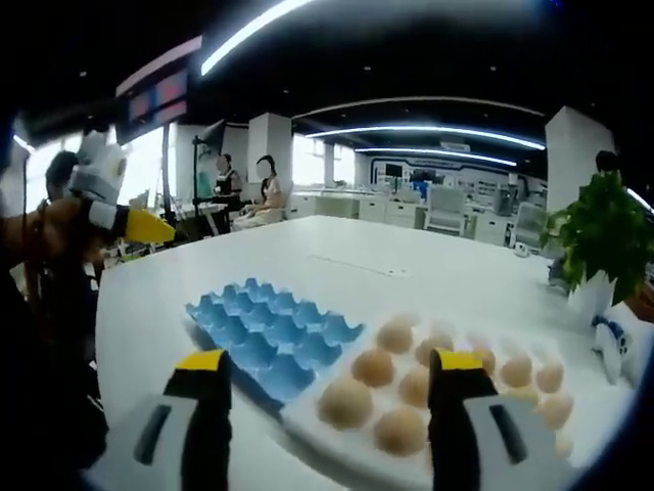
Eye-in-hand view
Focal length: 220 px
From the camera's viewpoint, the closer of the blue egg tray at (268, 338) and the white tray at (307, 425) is the white tray.
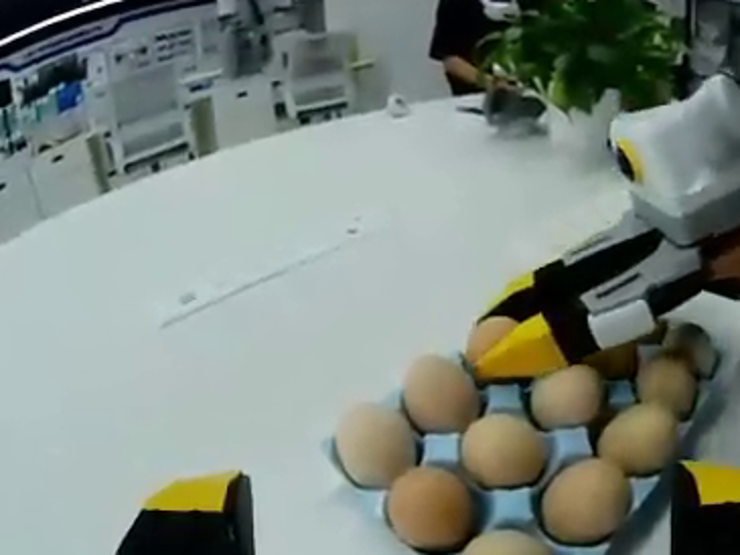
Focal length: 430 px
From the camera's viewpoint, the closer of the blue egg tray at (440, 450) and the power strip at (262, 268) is the blue egg tray.
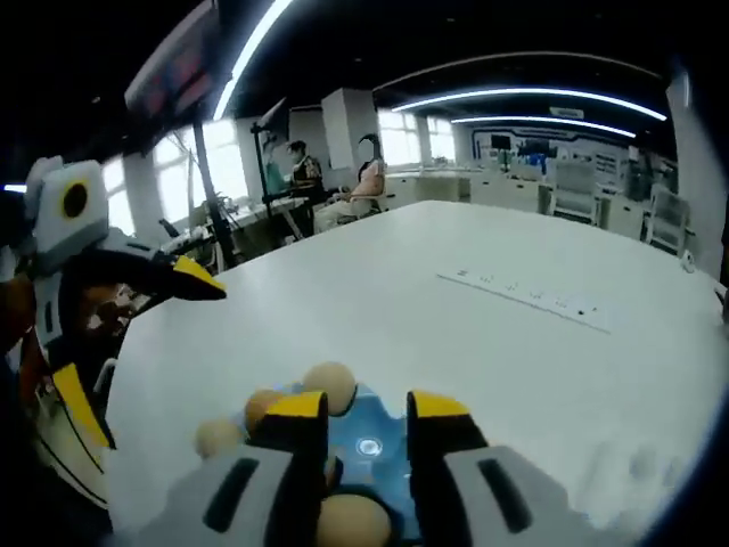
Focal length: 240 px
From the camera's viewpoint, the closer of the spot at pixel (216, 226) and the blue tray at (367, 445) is the blue tray at (367, 445).
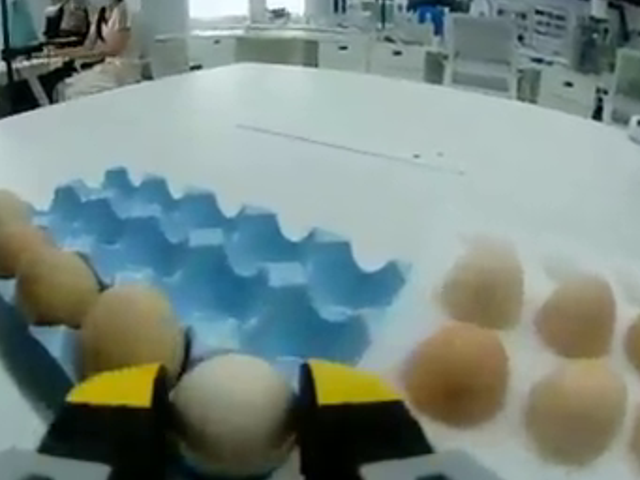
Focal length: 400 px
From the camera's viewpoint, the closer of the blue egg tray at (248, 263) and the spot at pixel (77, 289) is the spot at pixel (77, 289).
